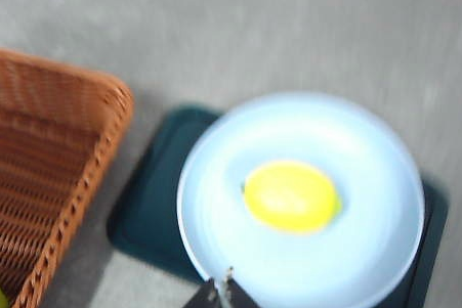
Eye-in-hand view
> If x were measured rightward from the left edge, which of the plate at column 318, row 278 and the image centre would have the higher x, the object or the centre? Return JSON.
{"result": "the object"}
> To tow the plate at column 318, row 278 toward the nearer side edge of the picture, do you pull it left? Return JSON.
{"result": "no"}
